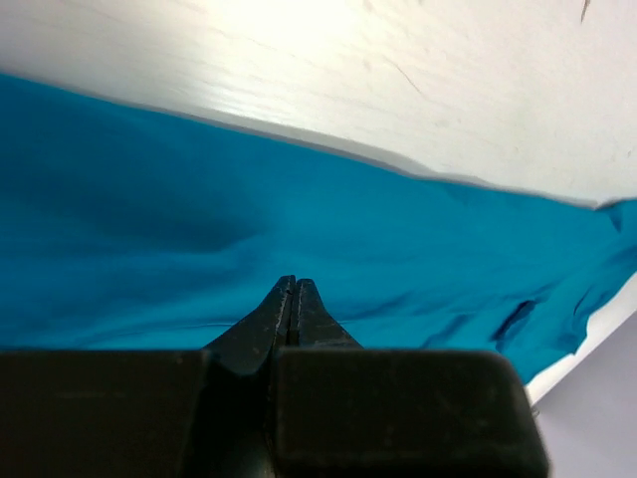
### Of the two, the point at (544, 230) and the point at (53, 153), which one is farther back?
The point at (544, 230).

### distance from the point at (53, 153) to the point at (205, 16) (millimeters)?
Roughly 58 mm.

### what depth is the point at (282, 301) at
Answer in millimeters.
Roughly 115 mm.

### Guess how far the point at (59, 96) is from the lens. Answer in millimeters.
Roughly 102 mm.

